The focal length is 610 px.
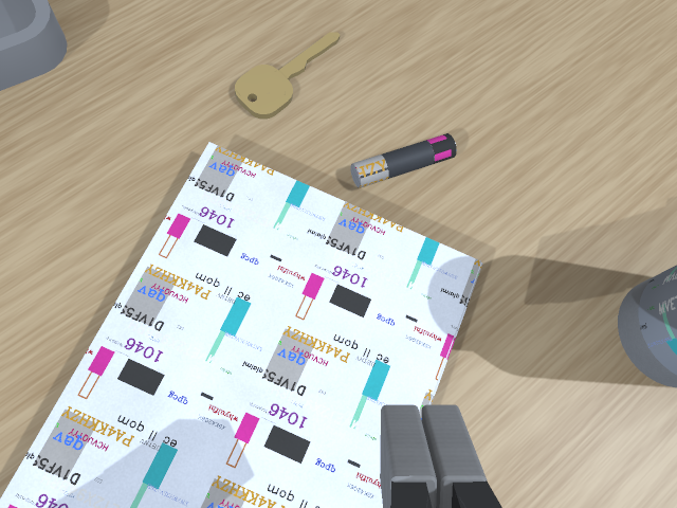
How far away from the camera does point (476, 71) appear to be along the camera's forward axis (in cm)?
27.6

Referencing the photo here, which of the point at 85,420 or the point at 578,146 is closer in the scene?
the point at 85,420

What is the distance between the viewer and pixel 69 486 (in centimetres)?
19.5

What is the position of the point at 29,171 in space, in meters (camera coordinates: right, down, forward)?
(-0.122, -0.032, 0.240)

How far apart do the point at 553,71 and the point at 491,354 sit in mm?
137

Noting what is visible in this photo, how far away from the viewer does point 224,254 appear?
0.739ft

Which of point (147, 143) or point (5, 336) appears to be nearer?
point (5, 336)

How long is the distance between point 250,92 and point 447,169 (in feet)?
0.295

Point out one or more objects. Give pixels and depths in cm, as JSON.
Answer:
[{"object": "key", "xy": [276, 82], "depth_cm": 26.0}, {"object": "battery", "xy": [403, 160], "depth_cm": 24.7}, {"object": "book", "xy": [252, 355], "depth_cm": 21.4}]

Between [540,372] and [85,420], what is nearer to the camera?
[85,420]

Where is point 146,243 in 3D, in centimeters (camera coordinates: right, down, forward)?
(-7.4, -0.4, 23.5)

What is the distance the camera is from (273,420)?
0.682ft

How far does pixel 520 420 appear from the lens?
228 millimetres

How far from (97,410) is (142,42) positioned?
6.13 inches

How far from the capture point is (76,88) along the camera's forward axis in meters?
0.254

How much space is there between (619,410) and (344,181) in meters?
0.139

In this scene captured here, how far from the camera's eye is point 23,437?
0.209 m

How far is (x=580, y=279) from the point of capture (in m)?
0.248
